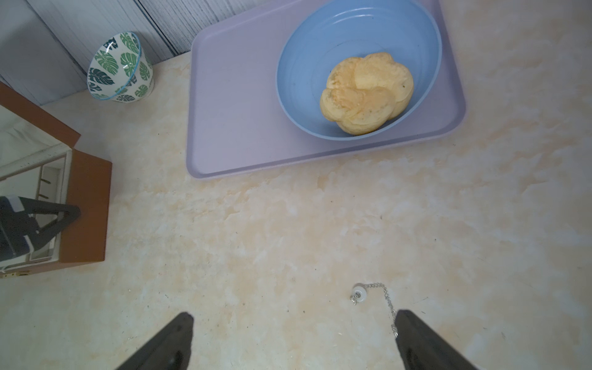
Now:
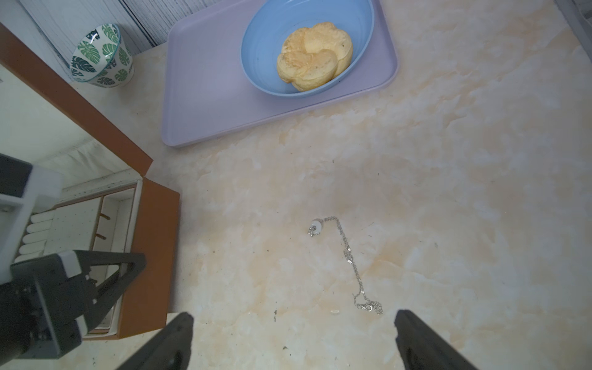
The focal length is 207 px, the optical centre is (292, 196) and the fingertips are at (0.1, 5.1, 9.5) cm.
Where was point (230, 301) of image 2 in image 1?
[262, 362]
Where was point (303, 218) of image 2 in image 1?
[345, 280]
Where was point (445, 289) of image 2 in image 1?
out of view
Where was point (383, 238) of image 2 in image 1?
[439, 318]
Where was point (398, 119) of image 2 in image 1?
[461, 175]
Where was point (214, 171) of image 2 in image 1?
[243, 211]
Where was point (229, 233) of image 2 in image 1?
[260, 285]
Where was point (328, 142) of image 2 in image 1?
[375, 194]
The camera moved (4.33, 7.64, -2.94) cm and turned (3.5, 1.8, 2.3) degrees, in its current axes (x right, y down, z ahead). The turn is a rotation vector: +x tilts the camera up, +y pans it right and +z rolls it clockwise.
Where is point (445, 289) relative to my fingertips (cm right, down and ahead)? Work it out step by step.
Match in image 1: out of view, so can't triangulate
Estimated depth ≈ 20.9 cm
Right of the camera ≈ 15.5 cm
Down from the camera ≈ 8.7 cm
From the fingertips = (right, down, depth) - fingertips = (15.5, 8.7, 20.9) - (0.1, 5.1, 9.5) = (15.4, 3.6, 11.4) cm
Between the fingers? no
